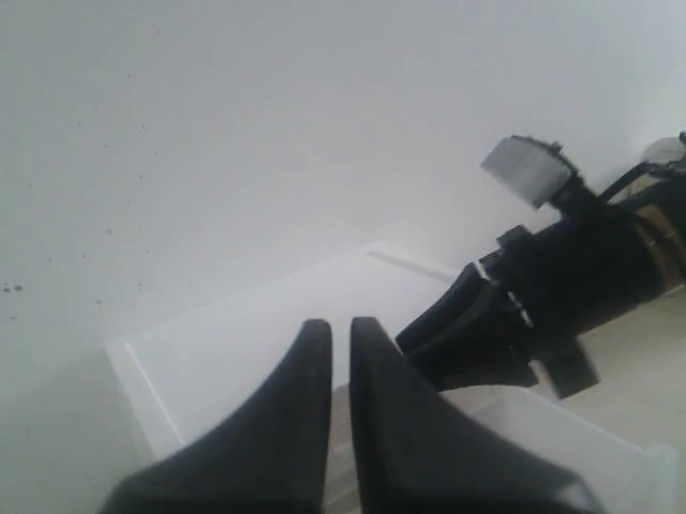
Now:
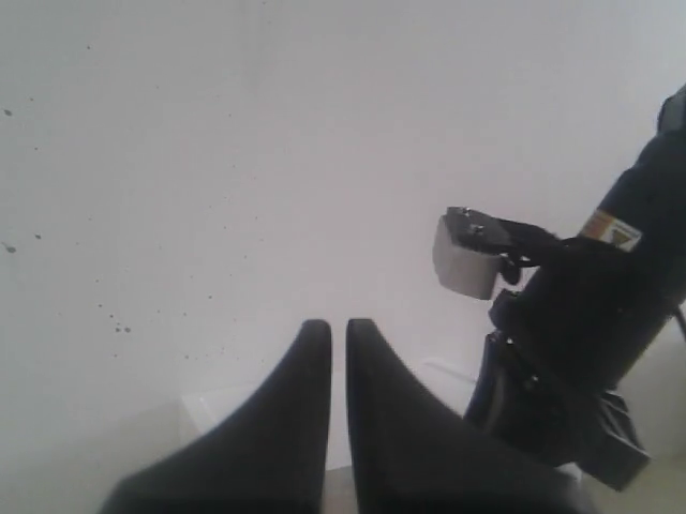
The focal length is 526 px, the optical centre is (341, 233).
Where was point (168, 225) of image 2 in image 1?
[34, 158]
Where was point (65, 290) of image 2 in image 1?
out of view
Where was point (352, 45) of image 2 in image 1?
out of view
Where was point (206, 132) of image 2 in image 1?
[51, 30]
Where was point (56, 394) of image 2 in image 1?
out of view
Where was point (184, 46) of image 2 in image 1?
out of view
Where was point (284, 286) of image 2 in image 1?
[198, 205]
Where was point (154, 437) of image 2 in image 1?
[85, 389]
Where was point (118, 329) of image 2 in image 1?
[7, 289]
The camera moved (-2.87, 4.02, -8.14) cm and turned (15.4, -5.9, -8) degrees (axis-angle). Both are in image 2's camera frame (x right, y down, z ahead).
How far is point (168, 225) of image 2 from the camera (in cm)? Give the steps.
Match in image 1: (34, 158)
Lens distortion: small
With the camera's turn undone = (34, 158) rotated by (-15.4, 5.9, 8) degrees = (109, 264)
Parallax in x = 109 − 168 = -59 px
Pixels from centre = 109 − 341 = -232 px
Depth = (focal length × move right − pixels from centre × move ahead) / parallax = (526 × (-2.87) − (-232) × (-8.14)) / (-59) = (-1509.62 − 1888.48) / (-59) = -3398.1 / (-59) = 57.6 cm
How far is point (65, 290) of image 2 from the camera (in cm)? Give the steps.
Match in image 1: out of view, so can't triangulate
Depth ≈ 55.3 cm
